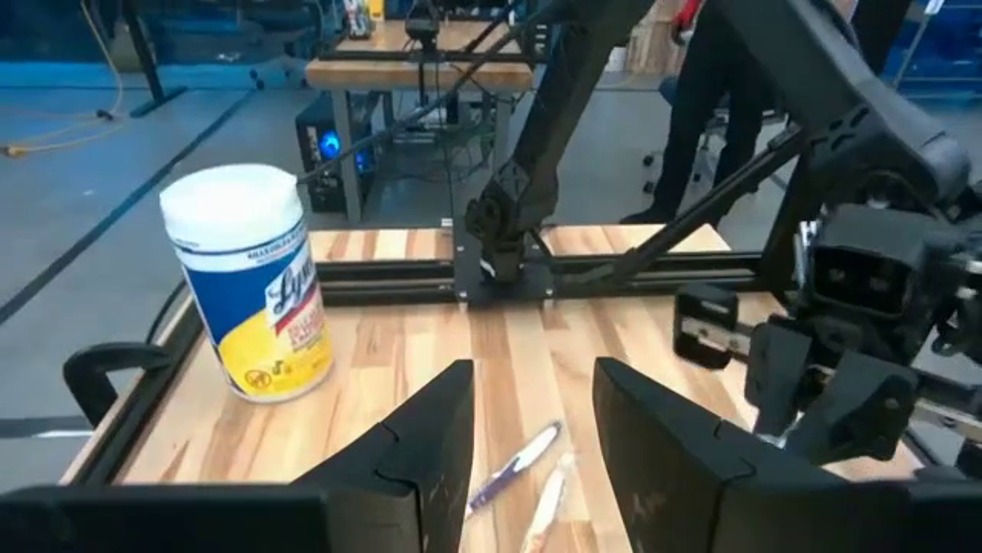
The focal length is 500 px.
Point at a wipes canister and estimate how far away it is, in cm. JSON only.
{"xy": [233, 209], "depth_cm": 39.1}
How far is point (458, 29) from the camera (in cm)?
194.8
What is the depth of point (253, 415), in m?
0.484
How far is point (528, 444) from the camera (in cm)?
45.9
